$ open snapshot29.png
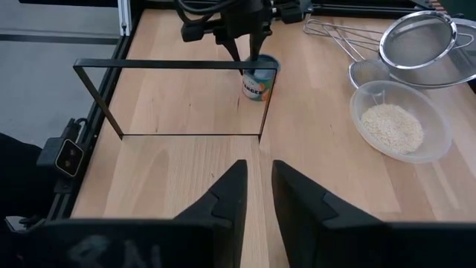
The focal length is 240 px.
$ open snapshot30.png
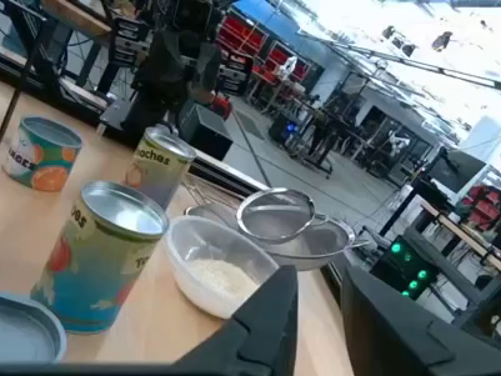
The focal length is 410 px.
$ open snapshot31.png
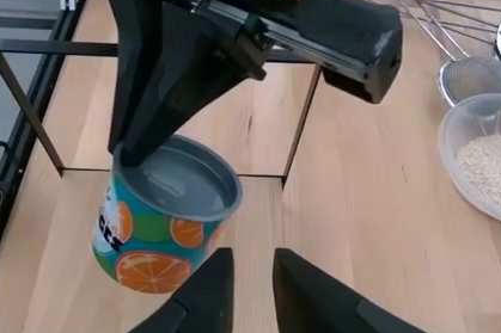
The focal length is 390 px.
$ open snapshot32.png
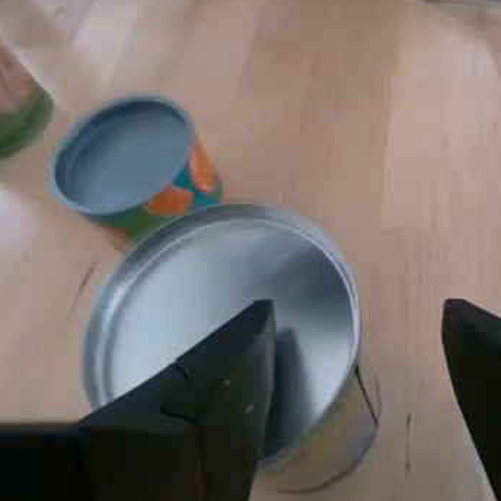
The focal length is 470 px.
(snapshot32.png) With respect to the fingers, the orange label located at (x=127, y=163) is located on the left.
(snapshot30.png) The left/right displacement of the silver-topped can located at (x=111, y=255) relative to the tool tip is 122 mm left.
